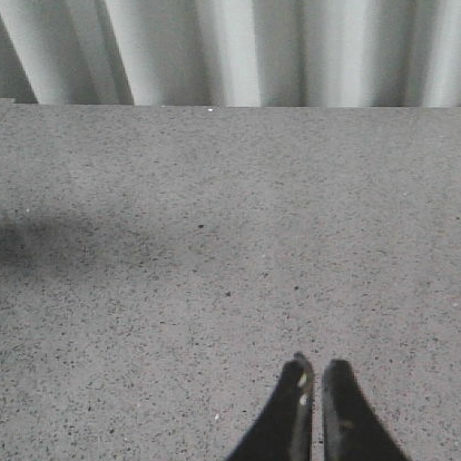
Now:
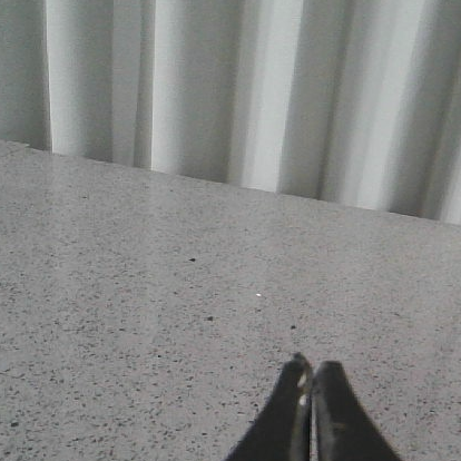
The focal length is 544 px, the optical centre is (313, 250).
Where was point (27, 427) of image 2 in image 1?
[121, 431]
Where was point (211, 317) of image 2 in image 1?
[228, 293]
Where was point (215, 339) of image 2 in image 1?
[236, 315]
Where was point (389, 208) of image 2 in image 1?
[372, 101]
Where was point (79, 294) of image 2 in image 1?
[119, 291]
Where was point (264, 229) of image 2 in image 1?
[256, 167]
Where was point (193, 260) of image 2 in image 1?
[201, 226]
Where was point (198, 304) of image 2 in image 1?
[216, 279]
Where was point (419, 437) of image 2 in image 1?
[401, 380]
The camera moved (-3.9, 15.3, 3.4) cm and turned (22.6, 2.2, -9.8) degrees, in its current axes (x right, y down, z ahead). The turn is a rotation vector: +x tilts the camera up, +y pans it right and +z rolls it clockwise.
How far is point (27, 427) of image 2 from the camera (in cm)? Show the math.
Same point in image 1: (121, 431)
Lens distortion: small
With the camera's turn undone = (121, 431) rotated by (-22.6, -2.2, 9.8) degrees = (-10, 676)
Disparity in y = 676 - 427 = 249 px
Pixels from centre = 676 - 250 = 426 px
Depth = (focal length · move down - pixels from centre · move ahead) / disparity = (544 · 15.3 - 426 · 3.4) / 249 = (8323.2 - 1448.4) / 249 = 6874.8 / 249 = 27.6 cm
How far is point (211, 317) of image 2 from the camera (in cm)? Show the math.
Same point in image 1: (228, 293)
Lens distortion: small
With the camera's turn undone = (228, 293) rotated by (-22.6, -2.2, 9.8) degrees = (168, 509)
Disparity in y = 509 - 317 = 192 px
Pixels from centre = 509 - 250 = 259 px
Depth = (focal length · move down - pixels from centre · move ahead) / disparity = (544 · 15.3 - 259 · 3.4) / 192 = (8323.2 - 880.6) / 192 = 7442.6 / 192 = 38.8 cm
